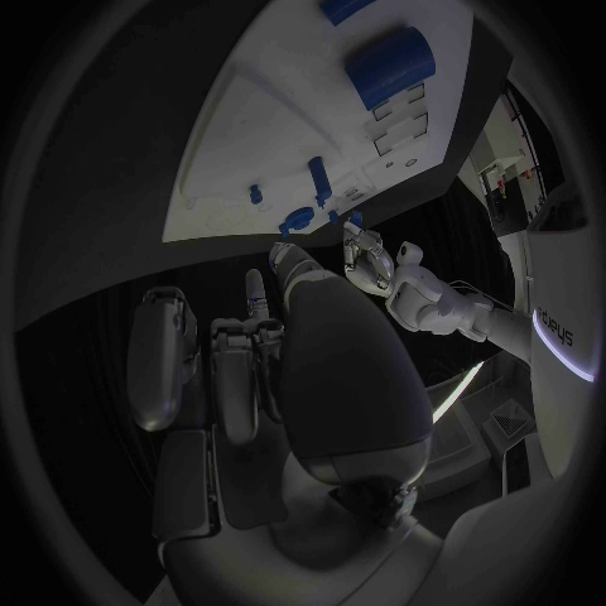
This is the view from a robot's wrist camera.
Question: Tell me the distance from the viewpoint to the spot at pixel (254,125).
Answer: approximately 101mm

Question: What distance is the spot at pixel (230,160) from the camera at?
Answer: approximately 123mm

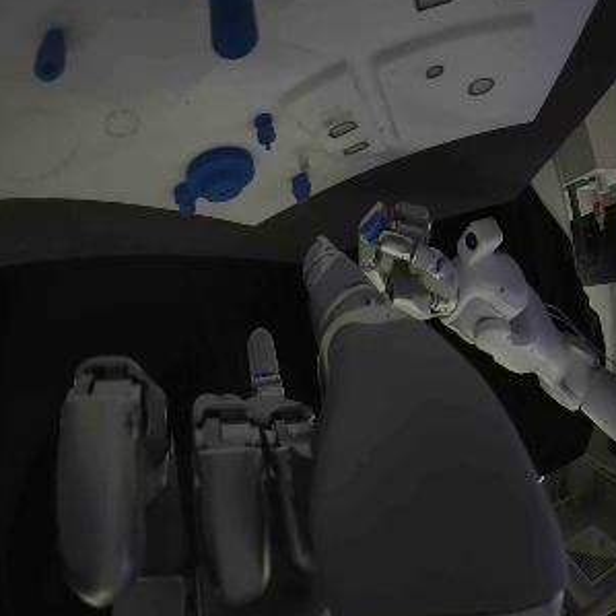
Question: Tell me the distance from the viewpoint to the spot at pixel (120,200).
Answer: approximately 227mm

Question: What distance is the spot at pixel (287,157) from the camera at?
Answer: approximately 265mm

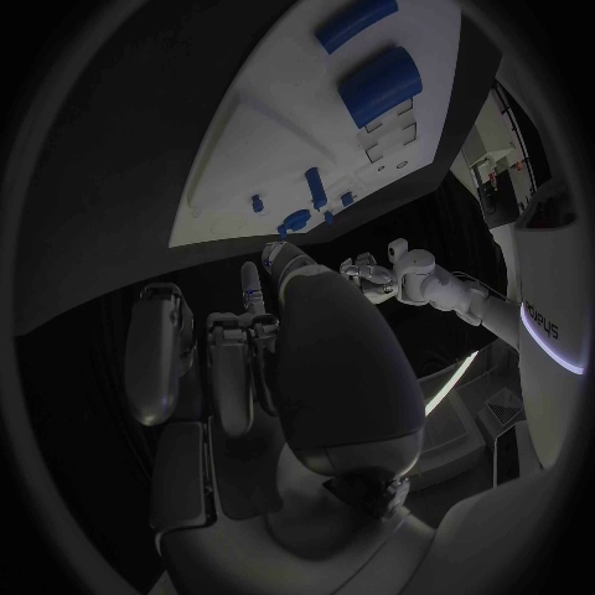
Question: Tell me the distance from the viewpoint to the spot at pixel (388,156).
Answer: approximately 203mm

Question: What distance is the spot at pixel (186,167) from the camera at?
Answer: approximately 125mm

